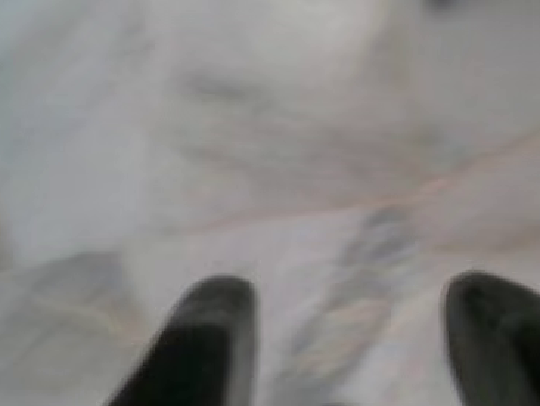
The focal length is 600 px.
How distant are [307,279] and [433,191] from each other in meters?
0.17

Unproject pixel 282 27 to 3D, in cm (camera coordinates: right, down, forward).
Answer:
(1.7, -22.5, 78.8)

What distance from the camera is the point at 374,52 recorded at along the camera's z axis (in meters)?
0.76

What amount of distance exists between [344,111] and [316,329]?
0.889 ft

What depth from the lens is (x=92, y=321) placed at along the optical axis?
2.339 ft

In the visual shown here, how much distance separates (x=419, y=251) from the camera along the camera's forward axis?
2.110 ft

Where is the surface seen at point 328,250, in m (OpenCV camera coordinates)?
(0.065, 0.053, 0.662)

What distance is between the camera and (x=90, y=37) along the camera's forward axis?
822 mm

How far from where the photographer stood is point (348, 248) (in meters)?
0.66

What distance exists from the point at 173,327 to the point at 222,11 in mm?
777

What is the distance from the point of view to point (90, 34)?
32.40 inches

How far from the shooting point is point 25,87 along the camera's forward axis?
32.46 inches

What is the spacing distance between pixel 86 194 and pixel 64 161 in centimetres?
5.7

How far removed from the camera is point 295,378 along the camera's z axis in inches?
24.69

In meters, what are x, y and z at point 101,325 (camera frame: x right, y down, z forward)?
(-0.200, 0.146, 0.706)

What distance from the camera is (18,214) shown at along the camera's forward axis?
31.06 inches

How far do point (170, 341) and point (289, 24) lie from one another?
2.489 ft

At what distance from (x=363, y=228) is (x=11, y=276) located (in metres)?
0.45
